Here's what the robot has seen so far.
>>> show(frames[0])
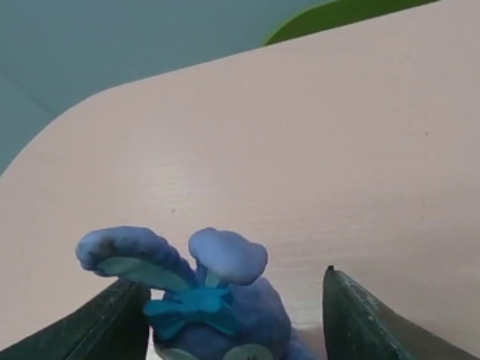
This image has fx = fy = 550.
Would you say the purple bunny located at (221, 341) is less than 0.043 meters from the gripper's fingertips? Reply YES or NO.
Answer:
YES
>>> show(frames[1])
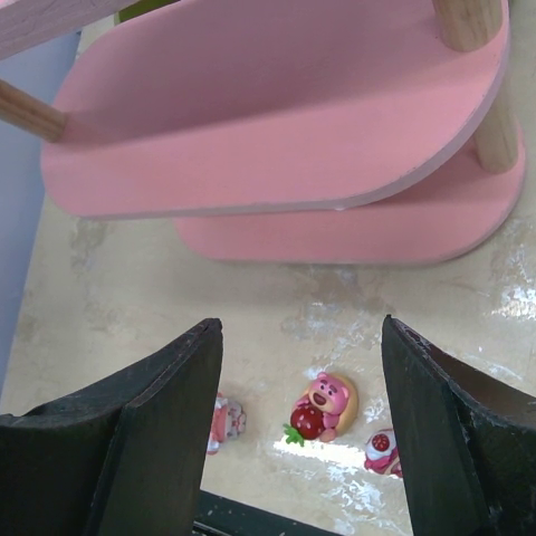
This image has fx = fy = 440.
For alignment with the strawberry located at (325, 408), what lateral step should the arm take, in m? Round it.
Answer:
0.02 meters right
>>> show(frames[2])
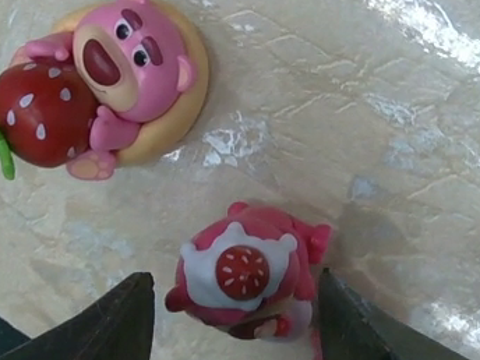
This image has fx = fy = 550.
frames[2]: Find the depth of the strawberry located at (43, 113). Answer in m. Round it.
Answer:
0.15 meters
